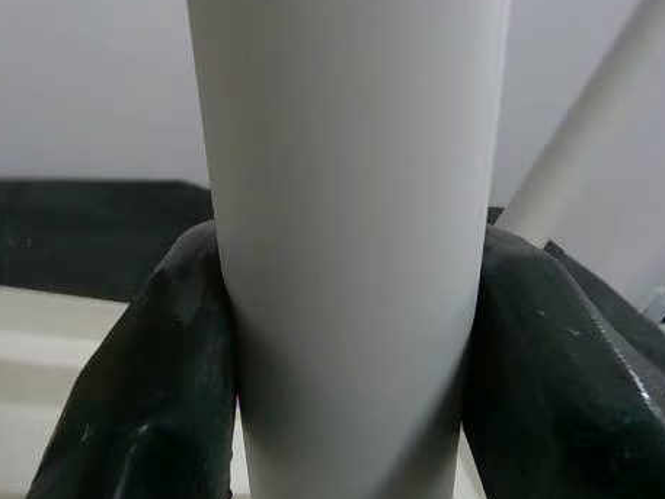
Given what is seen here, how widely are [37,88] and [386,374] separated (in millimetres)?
418

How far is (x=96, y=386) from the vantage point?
6.1cm

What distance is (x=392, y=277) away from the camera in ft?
0.21

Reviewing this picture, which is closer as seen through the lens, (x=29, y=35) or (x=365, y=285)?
(x=365, y=285)

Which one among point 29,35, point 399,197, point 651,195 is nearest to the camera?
point 399,197

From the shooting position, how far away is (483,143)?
0.07 meters

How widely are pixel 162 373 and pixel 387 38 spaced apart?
1.60 inches

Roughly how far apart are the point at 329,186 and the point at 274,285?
1.4cm

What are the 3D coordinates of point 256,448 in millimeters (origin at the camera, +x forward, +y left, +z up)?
(83, 11, -28)

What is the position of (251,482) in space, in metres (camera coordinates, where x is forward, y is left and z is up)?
(0.090, 0.012, -0.035)

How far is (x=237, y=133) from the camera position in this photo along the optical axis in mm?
63

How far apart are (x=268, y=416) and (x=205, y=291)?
0.02 metres

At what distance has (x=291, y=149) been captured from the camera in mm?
60

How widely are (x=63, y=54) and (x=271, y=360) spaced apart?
0.40 meters

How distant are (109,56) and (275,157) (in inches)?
16.03

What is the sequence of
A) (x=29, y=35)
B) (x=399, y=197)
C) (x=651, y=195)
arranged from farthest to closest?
(x=651, y=195) > (x=29, y=35) > (x=399, y=197)

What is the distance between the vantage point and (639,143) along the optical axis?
845 millimetres

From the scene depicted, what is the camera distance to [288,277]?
2.59 inches

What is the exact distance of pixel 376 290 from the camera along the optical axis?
6.5 centimetres

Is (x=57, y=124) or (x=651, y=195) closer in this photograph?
(x=57, y=124)

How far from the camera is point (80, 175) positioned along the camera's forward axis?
0.45 metres

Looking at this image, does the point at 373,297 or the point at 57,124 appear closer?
the point at 373,297

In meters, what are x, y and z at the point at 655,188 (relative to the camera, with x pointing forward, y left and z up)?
(0.926, -0.494, 0.095)
